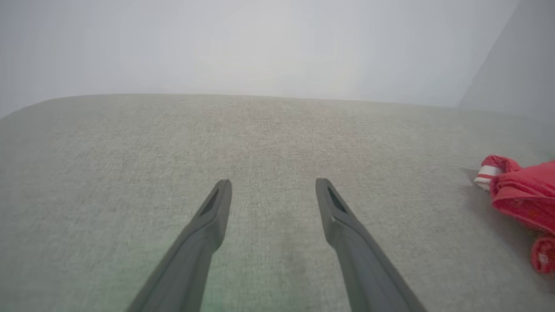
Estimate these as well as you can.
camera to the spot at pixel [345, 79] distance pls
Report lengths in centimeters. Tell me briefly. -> It's 54 cm away.
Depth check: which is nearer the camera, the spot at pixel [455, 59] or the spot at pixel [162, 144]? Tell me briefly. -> That would be the spot at pixel [162, 144].
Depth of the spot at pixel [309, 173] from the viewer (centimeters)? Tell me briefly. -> It's roughly 19 cm from the lens.
